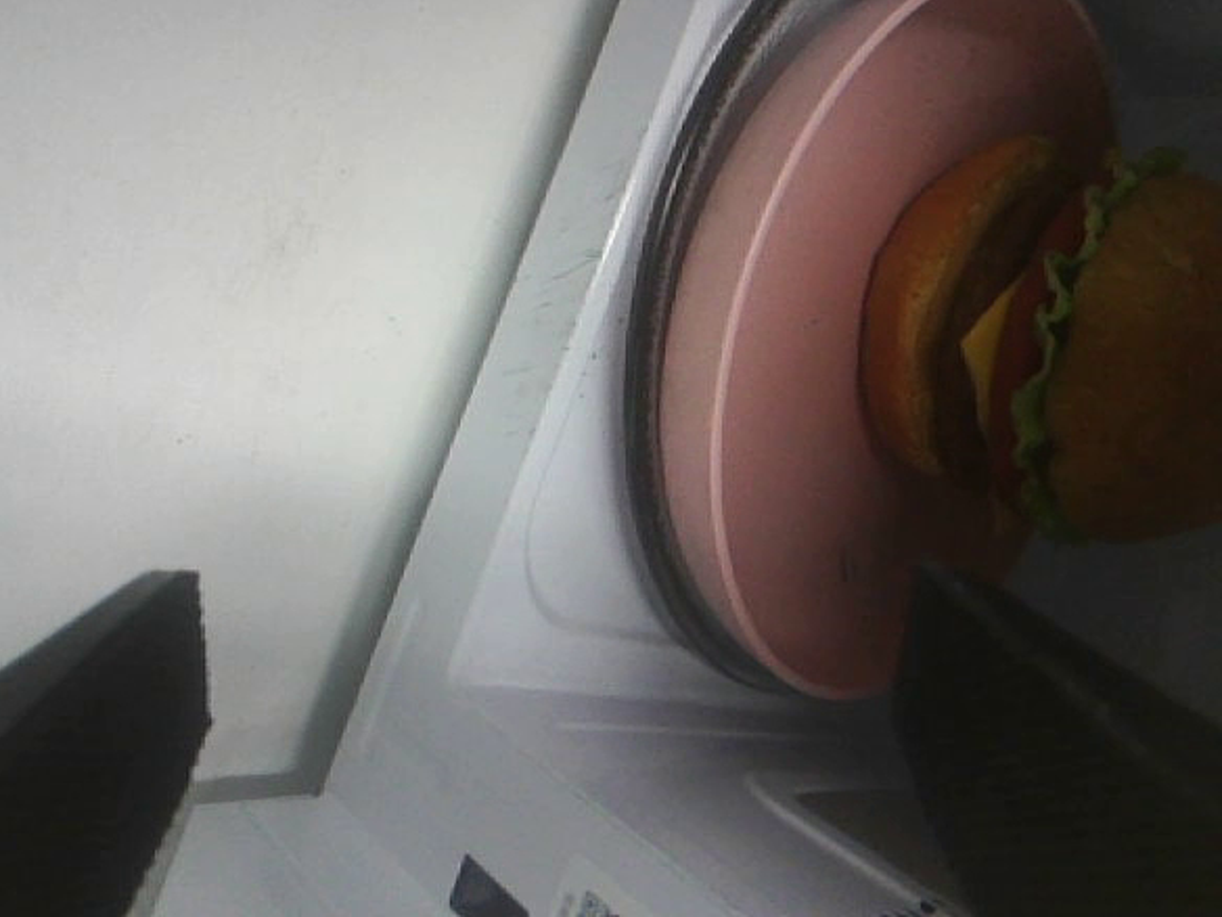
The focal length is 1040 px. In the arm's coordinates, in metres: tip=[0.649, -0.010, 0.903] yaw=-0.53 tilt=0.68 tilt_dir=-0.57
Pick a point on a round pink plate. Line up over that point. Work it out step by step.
Round pink plate: at (800, 528)
Spot straight below the gripper: (110, 315)
Error right in the picture ≈ 0.171 m
Error up in the picture ≈ -0.088 m
Picture right, in the arm's axes = (cos(yaw), sin(yaw)) = (cos(-0.53), sin(-0.53)) = (0.863, -0.506)
Picture up, in the arm's axes = (-sin(yaw), cos(yaw)) = (0.506, 0.863)
Move = error right × picture right + error up × picture up = 0.171 × (0.863, -0.506) + (-0.088) × (0.506, 0.863) = (0.103, -0.162) m
New position = tip + move = (0.649, -0.010) + (0.103, -0.162) = (0.752, -0.172) m
Length of the move = √(0.103² + (-0.162)²) = 0.192 m
Lined up before moving (within 0.02 m)? 0.192 ≥ 0.02, so no
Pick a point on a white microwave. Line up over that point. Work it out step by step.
White microwave: at (620, 754)
Spot straight below the gripper: (110, 315)
Error right in the picture ≈ 0.072 m
Error up in the picture ≈ -0.099 m
Picture right, in the arm's axes = (cos(yaw), sin(yaw)) = (cos(-0.53), sin(-0.53)) = (0.863, -0.506)
Picture up, in the arm's axes = (-sin(yaw), cos(yaw)) = (0.506, 0.863)
Move = error right × picture right + error up × picture up = 0.072 × (0.863, -0.506) + (-0.099) × (0.506, 0.863) = (0.012, -0.122) m
New position = tip + move = (0.649, -0.010) + (0.012, -0.122) = (0.661, -0.132) m
Length of the move = √(0.012² + (-0.122)²) = 0.123 m
Lined up before moving (within 0.02 m)? 0.123 ≥ 0.02, so no
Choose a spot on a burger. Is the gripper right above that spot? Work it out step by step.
Burger: at (1043, 340)
Spot straight below the gripper: (110, 315)
Error right in the picture ≈ 0.195 m
Error up in the picture ≈ -0.018 m
Picture right, in the arm's axes = (cos(yaw), sin(yaw)) = (cos(-0.53), sin(-0.53)) = (0.863, -0.506)
Picture up, in the arm's axes = (-sin(yaw), cos(yaw)) = (0.506, 0.863)
Move = error right × picture right + error up × picture up = 0.195 × (0.863, -0.506) + (-0.018) × (0.506, 0.863) = (0.159, -0.114) m
New position = tip + move = (0.649, -0.010) + (0.159, -0.114) = (0.808, -0.124) m
Length of the move = √(0.159² + (-0.114)²) = 0.196 m
Lined up (within 0.02 m)? 0.196 ≥ 0.02, so no
